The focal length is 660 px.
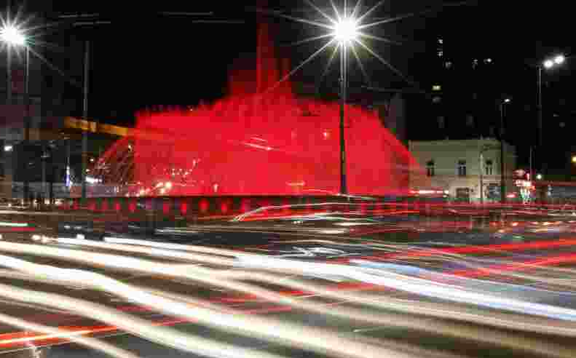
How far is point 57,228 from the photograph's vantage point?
21127 millimetres

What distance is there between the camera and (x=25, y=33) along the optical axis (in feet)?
114

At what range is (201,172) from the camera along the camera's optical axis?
5225 centimetres

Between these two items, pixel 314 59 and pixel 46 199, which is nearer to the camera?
pixel 46 199

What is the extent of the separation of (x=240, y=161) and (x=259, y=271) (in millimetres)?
39873

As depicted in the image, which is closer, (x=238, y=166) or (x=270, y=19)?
(x=270, y=19)

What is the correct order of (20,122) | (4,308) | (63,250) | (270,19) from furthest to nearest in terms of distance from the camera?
(20,122) > (270,19) > (63,250) > (4,308)

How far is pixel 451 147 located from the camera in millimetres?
73463

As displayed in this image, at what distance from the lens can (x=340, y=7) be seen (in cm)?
3313

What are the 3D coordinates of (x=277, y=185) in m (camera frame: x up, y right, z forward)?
(-0.55, -0.89, 53.00)

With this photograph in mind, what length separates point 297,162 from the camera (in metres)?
56.4

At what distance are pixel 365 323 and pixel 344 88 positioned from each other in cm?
1510

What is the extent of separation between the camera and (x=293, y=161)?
55958 mm

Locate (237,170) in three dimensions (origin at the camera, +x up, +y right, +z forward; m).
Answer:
(0.67, -4.00, 52.03)

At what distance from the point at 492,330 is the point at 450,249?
885 cm

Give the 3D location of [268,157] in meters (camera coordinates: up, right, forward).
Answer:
(1.77, -1.62, 53.92)

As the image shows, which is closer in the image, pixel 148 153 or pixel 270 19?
pixel 270 19

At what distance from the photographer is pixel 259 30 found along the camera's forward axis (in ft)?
145

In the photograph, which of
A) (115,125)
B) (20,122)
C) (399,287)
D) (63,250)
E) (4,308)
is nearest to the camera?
(4,308)

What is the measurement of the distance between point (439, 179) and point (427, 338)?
68119 millimetres

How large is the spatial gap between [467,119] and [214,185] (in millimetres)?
40401

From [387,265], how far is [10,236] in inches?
499

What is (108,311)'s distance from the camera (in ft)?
28.9
